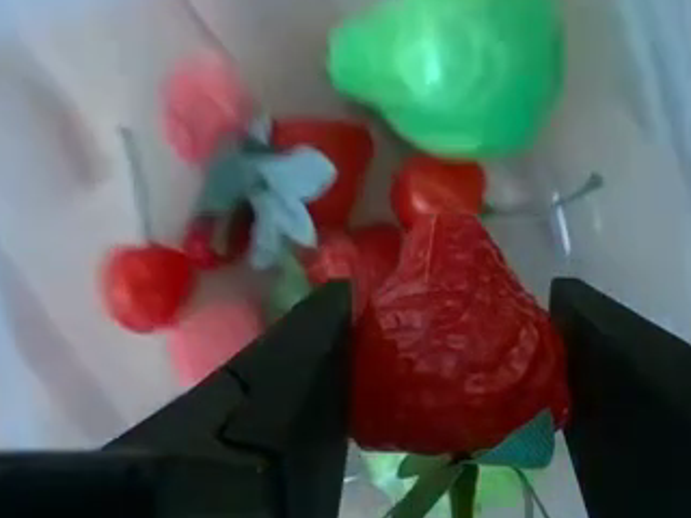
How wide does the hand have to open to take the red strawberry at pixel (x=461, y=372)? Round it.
3 centimetres.
